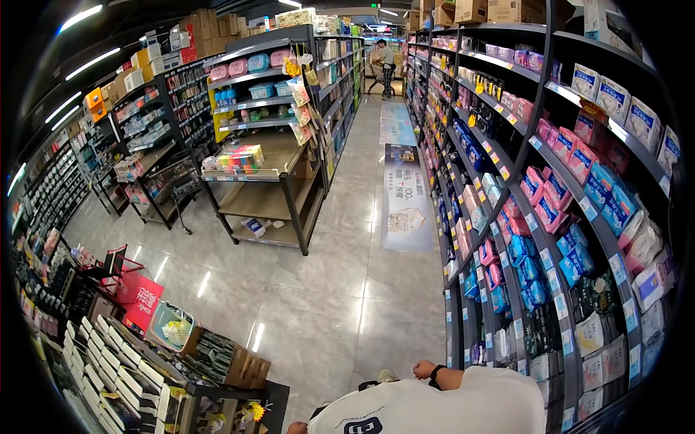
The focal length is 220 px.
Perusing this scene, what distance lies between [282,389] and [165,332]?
890 millimetres

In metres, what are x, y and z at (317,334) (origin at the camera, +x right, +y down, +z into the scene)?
(-0.216, 0.868, 1.441)

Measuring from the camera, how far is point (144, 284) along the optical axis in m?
1.67

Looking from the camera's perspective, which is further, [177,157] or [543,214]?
[177,157]

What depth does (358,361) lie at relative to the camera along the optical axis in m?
1.27

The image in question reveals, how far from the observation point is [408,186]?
8.263 feet

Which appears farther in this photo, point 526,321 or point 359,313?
point 359,313

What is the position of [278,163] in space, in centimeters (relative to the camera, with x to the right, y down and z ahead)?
(-45.7, -34.3, 139.3)

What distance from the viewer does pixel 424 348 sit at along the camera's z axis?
134.7cm

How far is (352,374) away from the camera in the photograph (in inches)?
47.61

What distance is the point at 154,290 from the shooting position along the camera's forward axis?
5.260ft

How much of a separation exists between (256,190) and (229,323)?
1151 millimetres

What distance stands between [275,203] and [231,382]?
1.28 meters

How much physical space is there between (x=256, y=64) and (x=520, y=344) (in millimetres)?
2103

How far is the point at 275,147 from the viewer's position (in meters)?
1.60

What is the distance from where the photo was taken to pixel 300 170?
5.731 ft

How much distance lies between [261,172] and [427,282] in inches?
60.24

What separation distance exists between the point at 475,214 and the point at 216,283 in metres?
2.19

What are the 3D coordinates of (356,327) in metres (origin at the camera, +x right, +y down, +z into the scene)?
(0.068, 0.860, 1.551)

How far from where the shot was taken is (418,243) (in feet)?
6.34

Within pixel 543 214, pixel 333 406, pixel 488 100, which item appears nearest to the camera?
pixel 333 406

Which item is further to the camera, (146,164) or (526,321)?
(146,164)

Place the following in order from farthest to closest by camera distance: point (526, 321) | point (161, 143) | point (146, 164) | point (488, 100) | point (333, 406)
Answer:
point (161, 143) > point (146, 164) > point (488, 100) > point (526, 321) > point (333, 406)
